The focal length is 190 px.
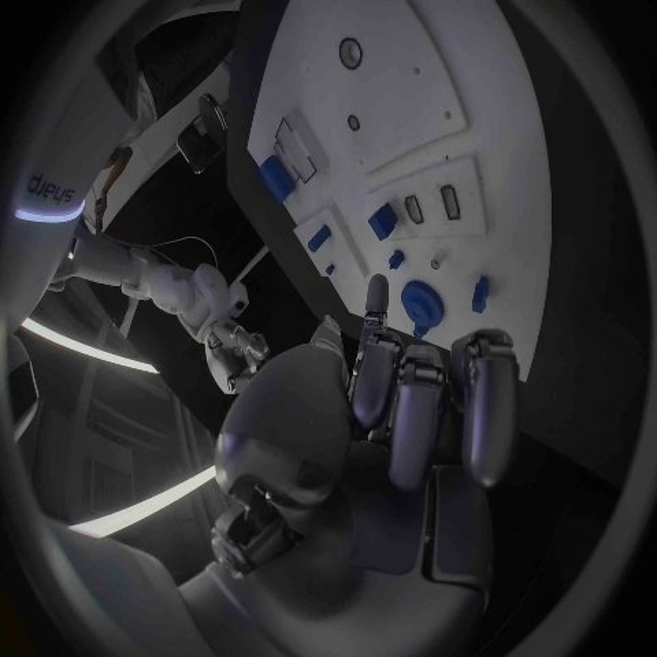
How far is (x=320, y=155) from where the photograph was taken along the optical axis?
0.171 meters

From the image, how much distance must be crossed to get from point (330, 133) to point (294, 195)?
0.142 metres

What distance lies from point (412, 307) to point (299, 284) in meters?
0.476

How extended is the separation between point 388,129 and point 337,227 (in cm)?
13.6

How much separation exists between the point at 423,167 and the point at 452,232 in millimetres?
46

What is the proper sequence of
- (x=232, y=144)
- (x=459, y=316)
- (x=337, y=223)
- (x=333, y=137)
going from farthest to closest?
(x=232, y=144) > (x=337, y=223) > (x=459, y=316) > (x=333, y=137)

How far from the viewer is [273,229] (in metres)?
0.481

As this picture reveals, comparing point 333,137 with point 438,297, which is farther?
point 438,297

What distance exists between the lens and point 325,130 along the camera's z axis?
0.489 feet

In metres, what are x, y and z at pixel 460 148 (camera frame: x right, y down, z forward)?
(0.085, -0.095, 0.082)

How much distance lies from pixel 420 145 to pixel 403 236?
7.6 centimetres

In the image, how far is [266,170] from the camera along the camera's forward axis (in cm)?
23.0

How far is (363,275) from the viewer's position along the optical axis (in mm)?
267

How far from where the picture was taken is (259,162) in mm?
270

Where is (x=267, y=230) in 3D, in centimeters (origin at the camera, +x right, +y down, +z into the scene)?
(-19.4, -24.2, 52.3)

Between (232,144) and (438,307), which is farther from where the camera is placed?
(232,144)

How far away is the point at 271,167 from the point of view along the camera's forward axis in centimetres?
23.1

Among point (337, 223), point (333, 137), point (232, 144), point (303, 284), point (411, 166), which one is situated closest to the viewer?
point (411, 166)

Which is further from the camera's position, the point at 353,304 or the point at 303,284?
the point at 303,284

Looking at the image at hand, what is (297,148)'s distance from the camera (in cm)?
16.9

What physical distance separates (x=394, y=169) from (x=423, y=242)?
6.3 centimetres

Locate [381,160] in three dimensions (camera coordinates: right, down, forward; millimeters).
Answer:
(41, -112, 127)

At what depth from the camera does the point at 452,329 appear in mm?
203
